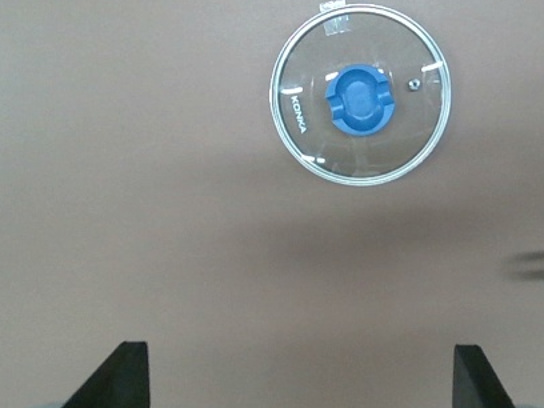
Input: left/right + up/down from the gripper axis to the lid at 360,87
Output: To center the lid at 360,87 on the tool axis, the gripper moves 31 mm to the right and 99 mm up.
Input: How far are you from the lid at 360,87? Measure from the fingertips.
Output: The fingertips are 307 mm from the lid at 360,87.
